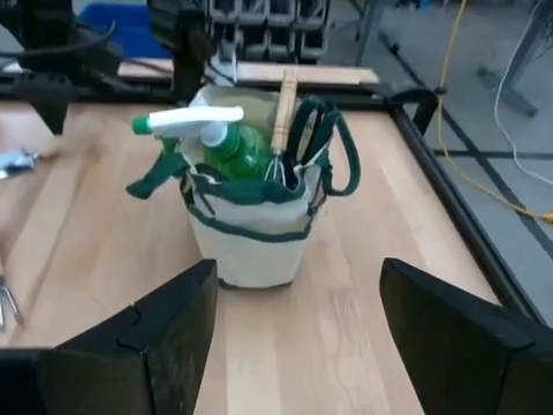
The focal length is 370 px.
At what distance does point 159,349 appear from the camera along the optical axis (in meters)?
0.063

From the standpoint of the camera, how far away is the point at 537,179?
2115 mm

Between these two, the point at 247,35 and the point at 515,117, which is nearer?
the point at 247,35

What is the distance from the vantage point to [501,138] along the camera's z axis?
2.399 meters

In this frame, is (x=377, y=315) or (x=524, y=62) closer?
(x=377, y=315)

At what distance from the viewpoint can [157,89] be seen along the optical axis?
64.3 centimetres

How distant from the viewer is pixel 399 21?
12.743ft

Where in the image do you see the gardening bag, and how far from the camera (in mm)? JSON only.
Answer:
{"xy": [254, 225], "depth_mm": 313}

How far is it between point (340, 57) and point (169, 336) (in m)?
3.191

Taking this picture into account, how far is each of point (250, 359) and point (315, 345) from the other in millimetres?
64

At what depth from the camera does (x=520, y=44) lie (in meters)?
2.622

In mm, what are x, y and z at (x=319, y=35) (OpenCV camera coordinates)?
(249, -1005, 2177)

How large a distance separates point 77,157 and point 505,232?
1853 millimetres

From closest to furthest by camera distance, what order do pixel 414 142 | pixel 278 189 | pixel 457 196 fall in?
pixel 278 189 → pixel 457 196 → pixel 414 142

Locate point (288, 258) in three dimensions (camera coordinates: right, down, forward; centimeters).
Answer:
(1.1, 4.8, 34.5)

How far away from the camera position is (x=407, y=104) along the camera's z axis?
2.259 ft

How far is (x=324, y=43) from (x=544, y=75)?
2.202 metres

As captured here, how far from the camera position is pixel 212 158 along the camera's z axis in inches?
14.22
